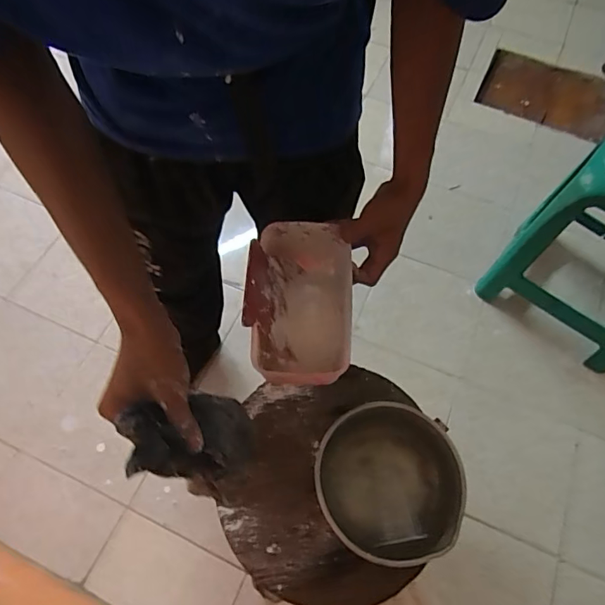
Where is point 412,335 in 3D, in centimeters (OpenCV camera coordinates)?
(29.7, 8.8, 124.7)

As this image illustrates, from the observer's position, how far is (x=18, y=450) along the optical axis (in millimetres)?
1095

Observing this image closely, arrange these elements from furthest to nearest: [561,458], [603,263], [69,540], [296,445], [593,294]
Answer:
[603,263] → [593,294] → [561,458] → [69,540] → [296,445]

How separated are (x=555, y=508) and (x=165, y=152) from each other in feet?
3.625

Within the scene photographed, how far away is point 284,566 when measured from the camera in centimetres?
59.3

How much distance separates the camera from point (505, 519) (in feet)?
3.472

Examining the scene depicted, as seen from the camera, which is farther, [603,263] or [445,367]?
[603,263]

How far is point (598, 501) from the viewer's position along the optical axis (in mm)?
1040

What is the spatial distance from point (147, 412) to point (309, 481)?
1.129 ft

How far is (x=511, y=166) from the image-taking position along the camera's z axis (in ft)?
5.097

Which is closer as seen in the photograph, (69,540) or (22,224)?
(69,540)

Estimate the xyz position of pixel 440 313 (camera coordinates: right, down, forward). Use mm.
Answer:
(380, 30, 1264)

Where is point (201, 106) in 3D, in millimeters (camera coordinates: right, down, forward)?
(-105, -204, 479)

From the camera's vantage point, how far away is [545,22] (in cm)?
189.7

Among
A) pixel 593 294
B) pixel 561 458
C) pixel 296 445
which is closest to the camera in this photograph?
pixel 296 445

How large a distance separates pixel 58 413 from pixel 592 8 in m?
2.290

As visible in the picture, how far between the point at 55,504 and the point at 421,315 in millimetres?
994

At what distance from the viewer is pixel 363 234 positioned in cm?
55.0

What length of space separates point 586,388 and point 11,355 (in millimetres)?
1479

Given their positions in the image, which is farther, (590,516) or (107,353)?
(107,353)

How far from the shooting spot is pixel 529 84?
5.694 feet

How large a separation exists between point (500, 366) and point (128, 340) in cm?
105.7

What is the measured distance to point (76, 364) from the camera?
115.1 centimetres
